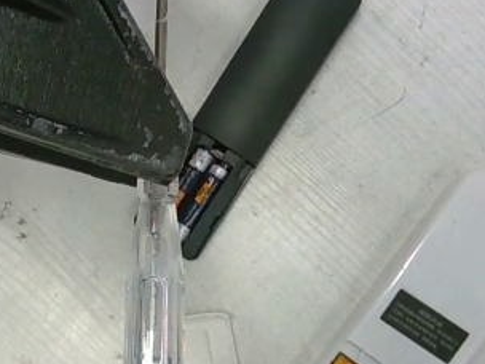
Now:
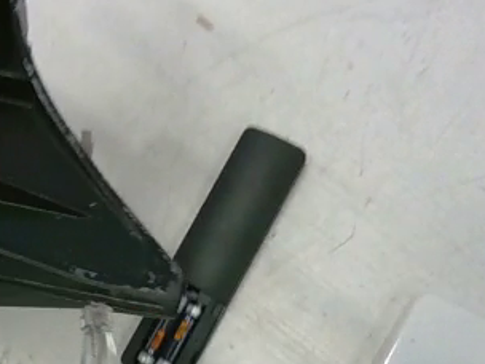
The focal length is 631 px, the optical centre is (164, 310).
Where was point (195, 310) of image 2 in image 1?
[220, 171]
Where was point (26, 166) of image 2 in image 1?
moved
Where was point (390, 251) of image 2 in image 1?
[441, 119]
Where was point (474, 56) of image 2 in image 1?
out of view
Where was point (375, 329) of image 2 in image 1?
[413, 206]
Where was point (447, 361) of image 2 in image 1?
out of view
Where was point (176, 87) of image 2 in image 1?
out of view
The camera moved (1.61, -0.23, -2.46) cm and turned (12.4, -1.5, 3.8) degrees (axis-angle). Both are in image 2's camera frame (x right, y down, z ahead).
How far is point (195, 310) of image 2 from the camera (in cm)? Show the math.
Same point in image 1: (220, 171)
Lens distortion: small
With the camera's turn undone = (220, 171) rotated by (-12.4, 1.5, -3.8) degrees = (231, 306)
Shift in x = 231 − 195 = 36 px
Pixels from centre = 231 − 164 = 67 px
Depth = (focal length × move right − pixels from centre × move ahead) ÷ shift = (631 × 1.61 − 67 × (-2.46)) ÷ 36 = (1015.91 − (-164.82)) ÷ 36 = 1180.73 ÷ 36 = 32.8 cm
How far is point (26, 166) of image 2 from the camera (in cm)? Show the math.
Same point in image 1: it moved, so can't triangulate
Depth by eye ≈ 19.2 cm
